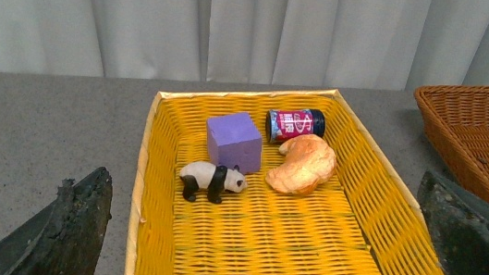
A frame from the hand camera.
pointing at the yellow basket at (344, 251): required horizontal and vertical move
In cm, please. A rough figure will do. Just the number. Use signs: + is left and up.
-12, -26

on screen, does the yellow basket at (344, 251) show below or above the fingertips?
below

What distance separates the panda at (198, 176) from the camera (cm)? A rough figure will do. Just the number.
43

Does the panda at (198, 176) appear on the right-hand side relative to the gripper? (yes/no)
no

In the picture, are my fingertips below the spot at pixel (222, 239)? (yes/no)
no

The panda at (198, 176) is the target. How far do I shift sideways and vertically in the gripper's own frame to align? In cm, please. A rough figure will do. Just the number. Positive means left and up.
4, -21

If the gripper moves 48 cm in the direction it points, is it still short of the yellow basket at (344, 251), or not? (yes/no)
no

